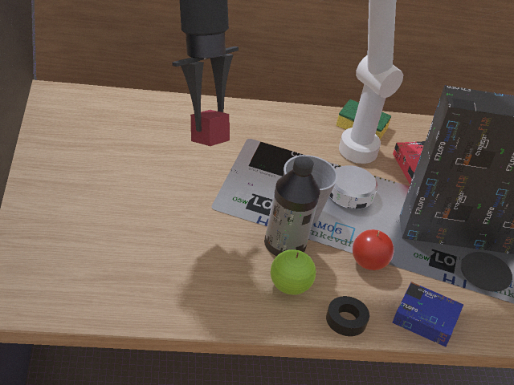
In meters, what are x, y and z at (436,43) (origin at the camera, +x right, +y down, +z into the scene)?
(0.385, -0.320, 1.873)

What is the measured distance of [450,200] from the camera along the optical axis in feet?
4.656

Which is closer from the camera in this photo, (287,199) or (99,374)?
(287,199)

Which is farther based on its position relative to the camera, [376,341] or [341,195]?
[341,195]

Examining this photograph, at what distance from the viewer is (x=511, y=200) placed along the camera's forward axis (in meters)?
1.412

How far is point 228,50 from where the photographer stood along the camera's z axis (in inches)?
51.83

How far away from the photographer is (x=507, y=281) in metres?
1.433

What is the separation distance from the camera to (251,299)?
133.1cm

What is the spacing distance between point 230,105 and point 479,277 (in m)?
0.585

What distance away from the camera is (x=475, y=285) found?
142.0 cm

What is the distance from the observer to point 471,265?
1.451 m

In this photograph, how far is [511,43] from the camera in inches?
74.11

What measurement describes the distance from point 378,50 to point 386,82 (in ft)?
0.221

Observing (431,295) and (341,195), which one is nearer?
(431,295)

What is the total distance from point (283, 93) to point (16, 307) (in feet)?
2.901

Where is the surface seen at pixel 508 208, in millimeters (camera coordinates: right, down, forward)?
(411, 26, 1424)

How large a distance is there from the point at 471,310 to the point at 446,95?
0.343 m

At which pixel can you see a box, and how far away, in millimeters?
[428,314], 1324 millimeters
